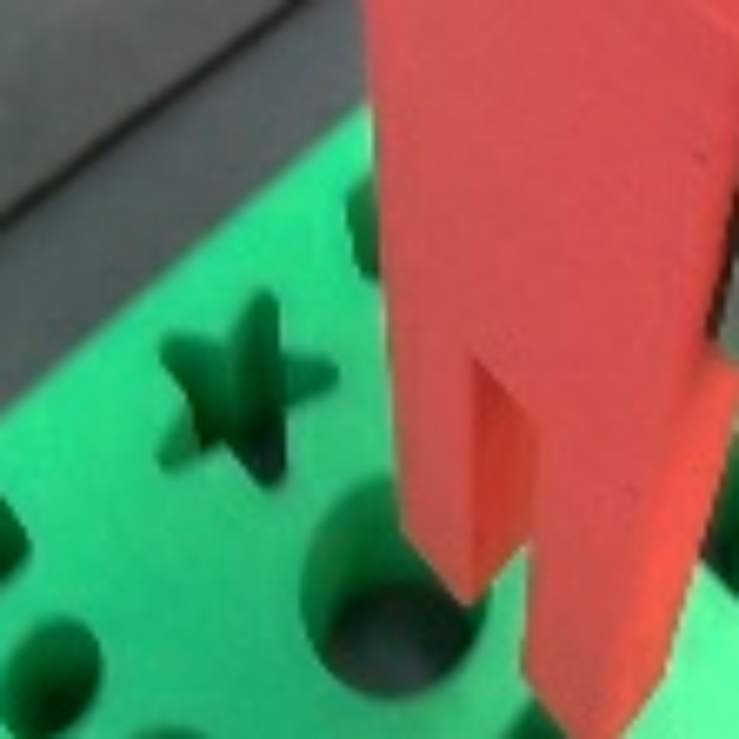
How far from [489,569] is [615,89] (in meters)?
0.124

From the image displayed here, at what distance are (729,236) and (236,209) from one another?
0.315m

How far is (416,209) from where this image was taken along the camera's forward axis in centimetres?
16.7

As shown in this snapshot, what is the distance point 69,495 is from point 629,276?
213 mm

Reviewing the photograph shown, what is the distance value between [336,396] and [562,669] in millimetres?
128

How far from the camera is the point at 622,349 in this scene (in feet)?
0.454

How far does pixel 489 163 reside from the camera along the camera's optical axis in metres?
0.145

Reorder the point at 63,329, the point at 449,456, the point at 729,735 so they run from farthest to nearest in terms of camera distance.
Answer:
the point at 63,329 → the point at 729,735 → the point at 449,456

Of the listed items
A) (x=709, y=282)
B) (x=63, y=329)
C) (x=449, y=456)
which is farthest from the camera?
(x=63, y=329)

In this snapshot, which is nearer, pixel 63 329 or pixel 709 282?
pixel 709 282

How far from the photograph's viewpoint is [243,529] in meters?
0.297

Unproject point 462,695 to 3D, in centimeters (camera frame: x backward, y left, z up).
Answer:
(-27.1, -2.5, -6.3)

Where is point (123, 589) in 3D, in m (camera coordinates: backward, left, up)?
(-0.291, 0.065, -0.044)

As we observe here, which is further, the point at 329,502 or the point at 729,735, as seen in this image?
the point at 329,502

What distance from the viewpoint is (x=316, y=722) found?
0.889 ft

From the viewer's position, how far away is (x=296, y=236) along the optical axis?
0.345 m

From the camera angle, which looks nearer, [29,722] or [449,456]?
[449,456]

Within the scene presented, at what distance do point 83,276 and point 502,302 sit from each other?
0.278 meters

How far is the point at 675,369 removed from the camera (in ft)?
0.434

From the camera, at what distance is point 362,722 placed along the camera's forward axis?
10.63 inches

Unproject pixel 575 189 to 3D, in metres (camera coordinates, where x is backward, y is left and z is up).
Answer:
(-0.131, -0.027, 0.017)

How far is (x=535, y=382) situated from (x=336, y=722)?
13.2 cm

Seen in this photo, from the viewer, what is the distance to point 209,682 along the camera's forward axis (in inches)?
10.92
